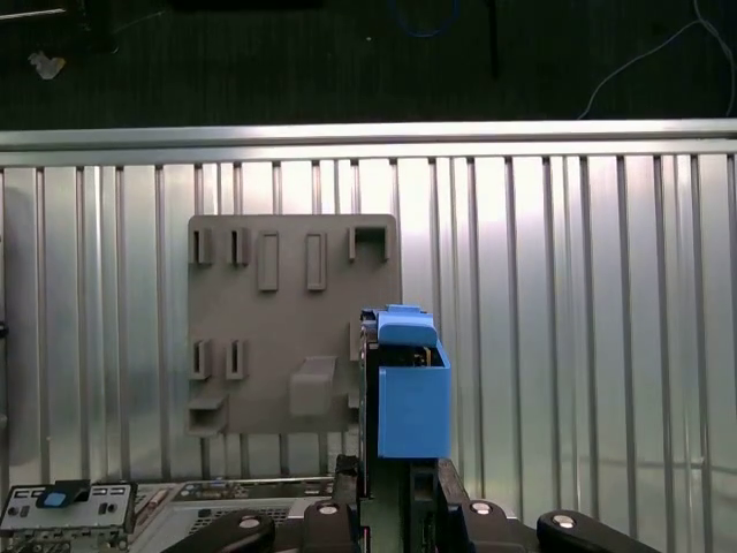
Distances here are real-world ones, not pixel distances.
Euclidean distance point 351,527 to point 590,73 = 1.517m
which nearer point 349,152 vs point 351,527 = point 351,527
point 442,423 depth (from camera) = 0.123m
Distance (point 349,152, point 207,312) = 0.212m
direct distance point 77,199–point 442,423 = 0.472m
range offset point 590,73 behind point 77,199 = 0.851m
estimated depth of point 237,23 = 1.258m
